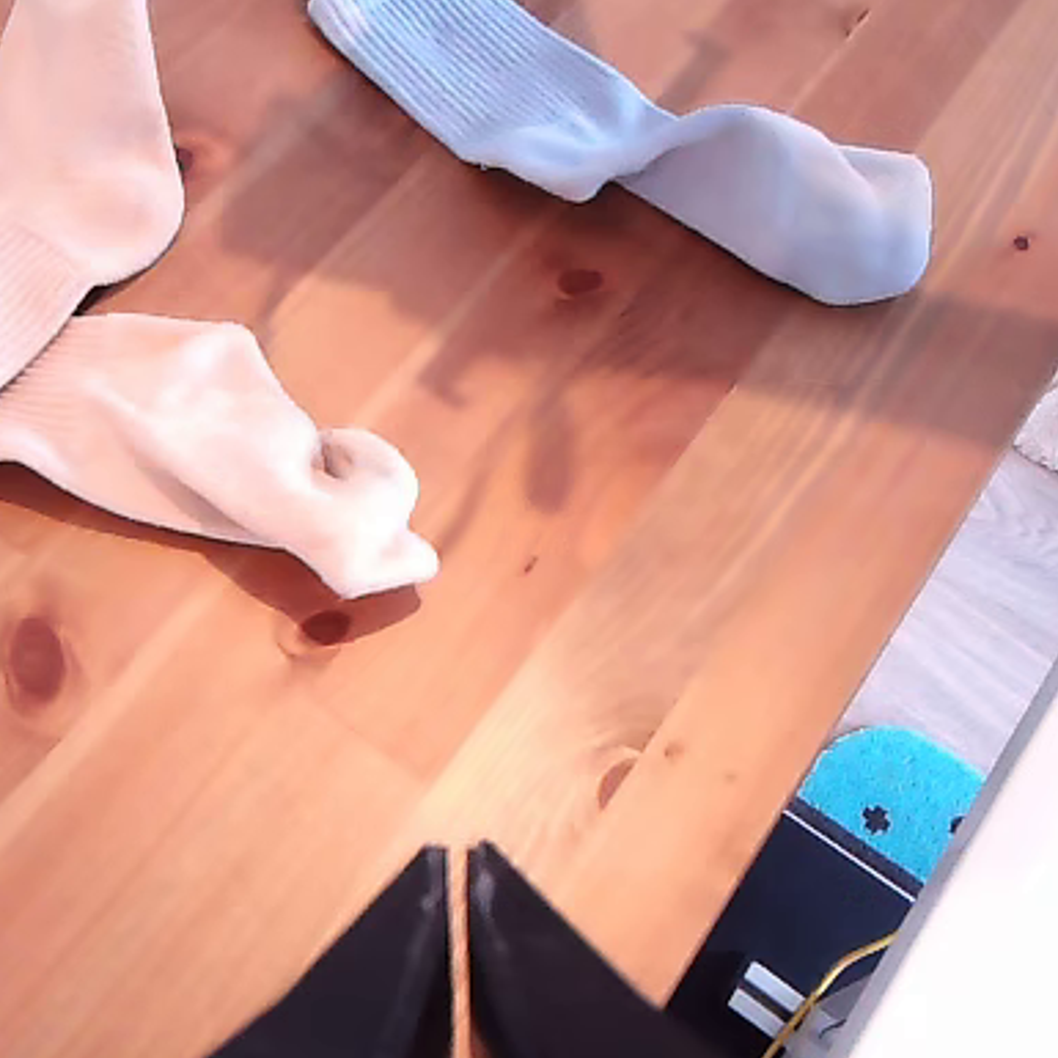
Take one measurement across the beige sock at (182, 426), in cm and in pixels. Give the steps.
Real span: about 13.2 cm
Endpoints: (20, 375), (416, 500)
Span in pixels = sqrt((416 - 20)^2 + (500 - 375)^2) = 415 px
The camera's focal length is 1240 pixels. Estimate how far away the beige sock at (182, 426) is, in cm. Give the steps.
Distance = focal length * real span / span in pixels = 1240 * 13.2 / 415 = 39.4 cm
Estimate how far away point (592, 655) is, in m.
0.379
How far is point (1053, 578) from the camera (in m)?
1.247
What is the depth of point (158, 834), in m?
0.347
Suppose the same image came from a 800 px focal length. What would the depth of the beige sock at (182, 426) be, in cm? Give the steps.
Distance = focal length * real span / span in pixels = 800 * 13.2 / 415 = 25.4 cm
